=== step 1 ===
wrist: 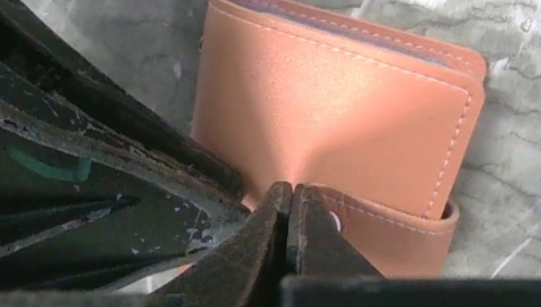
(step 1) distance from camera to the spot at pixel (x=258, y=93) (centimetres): 15.3
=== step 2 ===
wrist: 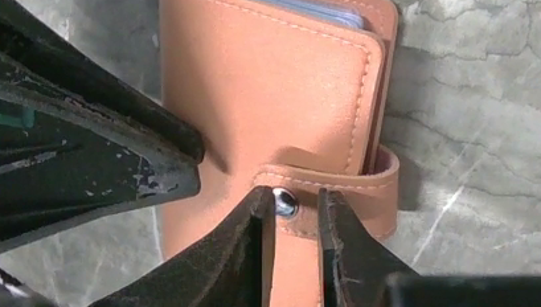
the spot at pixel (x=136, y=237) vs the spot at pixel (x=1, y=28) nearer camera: spot at pixel (x=1, y=28)
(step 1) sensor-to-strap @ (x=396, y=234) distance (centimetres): 15.0
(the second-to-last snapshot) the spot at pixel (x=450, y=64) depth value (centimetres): 13.6
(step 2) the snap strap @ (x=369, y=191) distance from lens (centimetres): 14.8
